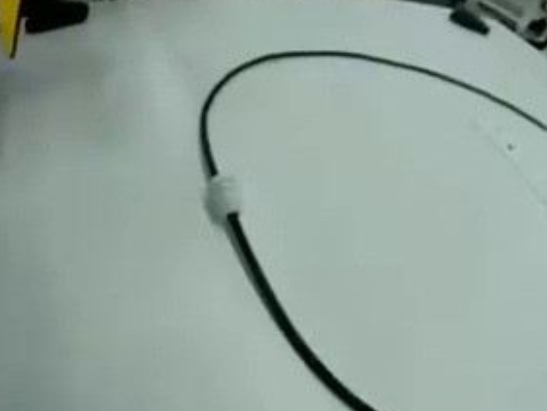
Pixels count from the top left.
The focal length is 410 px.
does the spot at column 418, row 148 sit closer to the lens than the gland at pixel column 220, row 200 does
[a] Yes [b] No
b

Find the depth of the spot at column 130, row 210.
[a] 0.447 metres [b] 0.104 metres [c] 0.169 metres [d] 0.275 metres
d

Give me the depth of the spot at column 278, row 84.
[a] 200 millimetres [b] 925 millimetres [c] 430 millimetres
c

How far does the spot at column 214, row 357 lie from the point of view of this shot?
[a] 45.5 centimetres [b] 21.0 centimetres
b

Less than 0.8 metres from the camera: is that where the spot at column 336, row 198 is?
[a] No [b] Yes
b

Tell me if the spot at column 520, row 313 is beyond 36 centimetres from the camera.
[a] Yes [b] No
b

